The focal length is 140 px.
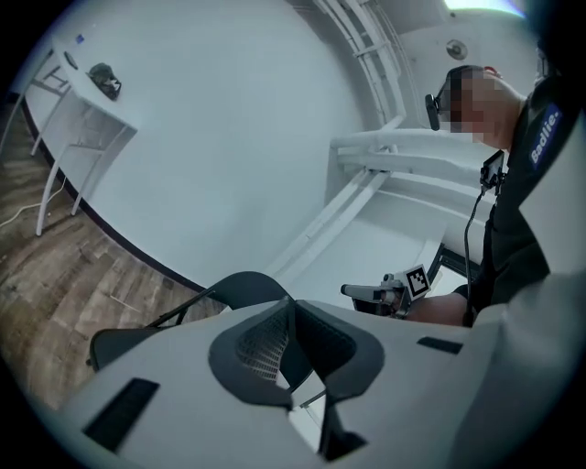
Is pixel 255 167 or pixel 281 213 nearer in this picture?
pixel 255 167

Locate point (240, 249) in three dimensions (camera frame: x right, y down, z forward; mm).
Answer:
(-513, 144, 1262)

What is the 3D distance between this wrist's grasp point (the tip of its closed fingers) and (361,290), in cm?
21.9

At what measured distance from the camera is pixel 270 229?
4.466ft

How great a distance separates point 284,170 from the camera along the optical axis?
121.1 cm

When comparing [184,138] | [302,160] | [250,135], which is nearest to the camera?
[184,138]

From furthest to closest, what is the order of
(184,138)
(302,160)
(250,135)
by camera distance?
1. (302,160)
2. (250,135)
3. (184,138)

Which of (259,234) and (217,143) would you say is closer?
(217,143)

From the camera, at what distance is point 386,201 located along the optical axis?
1208 mm

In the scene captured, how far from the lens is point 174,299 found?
847 millimetres

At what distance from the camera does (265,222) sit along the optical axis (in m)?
1.300

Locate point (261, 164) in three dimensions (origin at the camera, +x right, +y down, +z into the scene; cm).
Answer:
(-27.8, -59.9, 108.4)

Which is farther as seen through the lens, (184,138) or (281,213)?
(281,213)

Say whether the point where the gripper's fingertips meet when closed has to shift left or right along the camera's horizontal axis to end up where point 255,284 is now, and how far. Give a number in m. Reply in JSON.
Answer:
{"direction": "left", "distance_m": 0.158}

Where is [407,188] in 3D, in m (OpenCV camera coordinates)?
(1.115, -0.456, 1.089)

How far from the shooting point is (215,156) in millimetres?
877

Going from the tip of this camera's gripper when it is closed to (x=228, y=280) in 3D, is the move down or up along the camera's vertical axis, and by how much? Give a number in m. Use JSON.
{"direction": "down", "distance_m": 0.128}

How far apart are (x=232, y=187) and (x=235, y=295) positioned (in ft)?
2.881

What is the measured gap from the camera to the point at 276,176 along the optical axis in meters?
1.196

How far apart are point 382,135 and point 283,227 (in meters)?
1.250

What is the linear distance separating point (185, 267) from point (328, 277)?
1.241 meters

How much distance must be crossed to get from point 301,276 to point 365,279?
0.534 metres

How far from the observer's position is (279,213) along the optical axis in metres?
1.353

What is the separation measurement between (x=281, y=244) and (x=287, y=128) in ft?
3.764

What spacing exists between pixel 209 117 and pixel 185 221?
0.809 meters

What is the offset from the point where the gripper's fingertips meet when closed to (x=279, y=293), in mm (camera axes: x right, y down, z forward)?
(-64, 175, 398)

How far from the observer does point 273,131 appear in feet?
3.334
